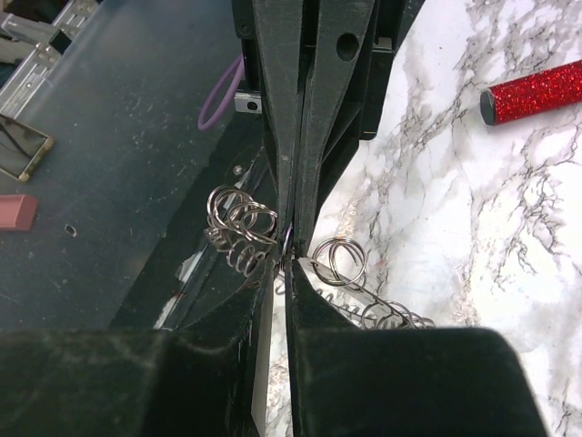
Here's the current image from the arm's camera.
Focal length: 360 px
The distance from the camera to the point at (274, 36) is 131 mm.
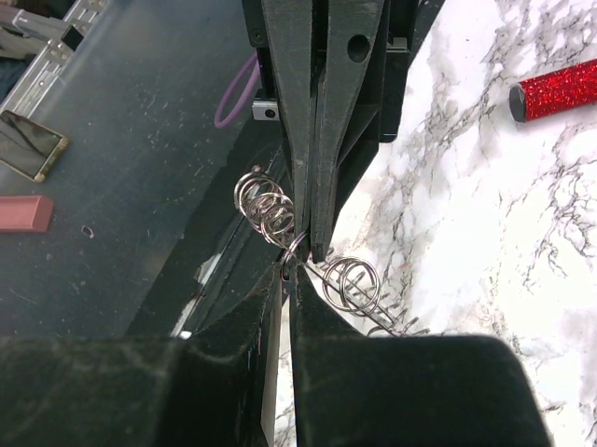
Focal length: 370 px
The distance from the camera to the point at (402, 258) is 358 mm.
